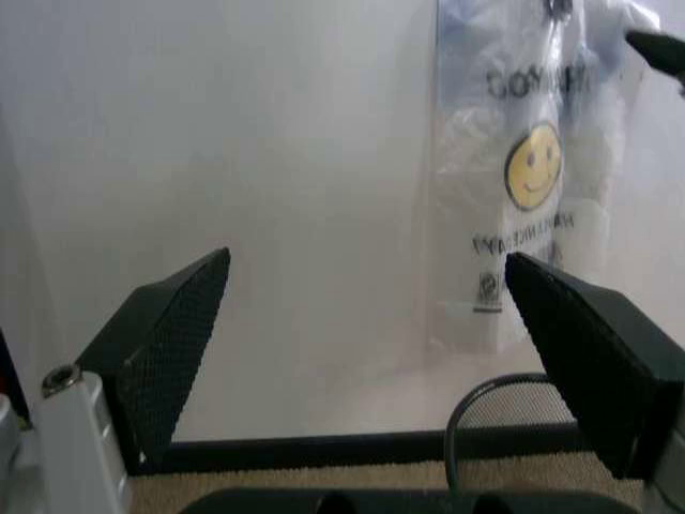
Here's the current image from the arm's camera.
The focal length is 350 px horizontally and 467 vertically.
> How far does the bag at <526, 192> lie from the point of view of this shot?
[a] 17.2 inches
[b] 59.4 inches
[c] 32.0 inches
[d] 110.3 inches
a
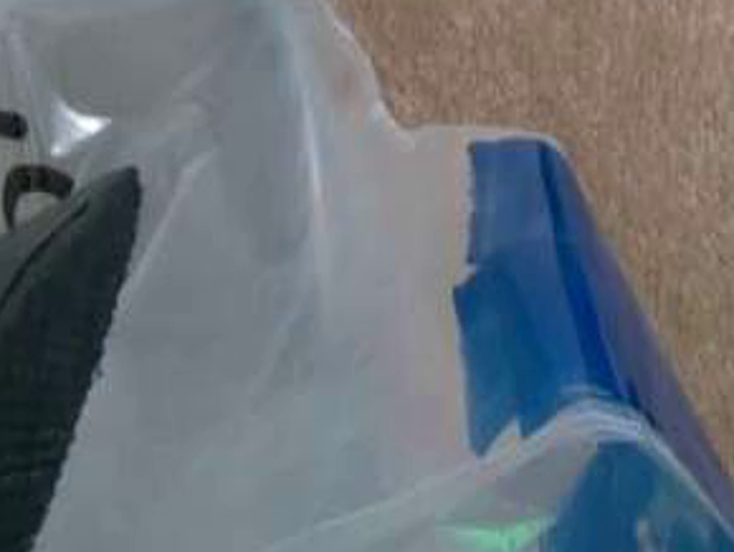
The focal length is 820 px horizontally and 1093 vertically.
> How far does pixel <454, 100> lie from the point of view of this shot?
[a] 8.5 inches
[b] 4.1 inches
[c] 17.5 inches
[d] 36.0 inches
c
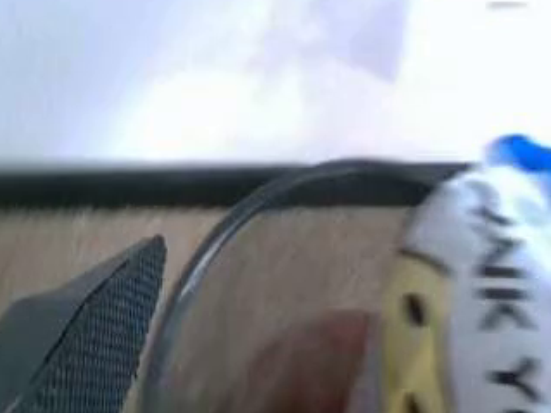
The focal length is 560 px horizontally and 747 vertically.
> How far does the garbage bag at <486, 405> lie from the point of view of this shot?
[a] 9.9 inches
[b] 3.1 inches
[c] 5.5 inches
a
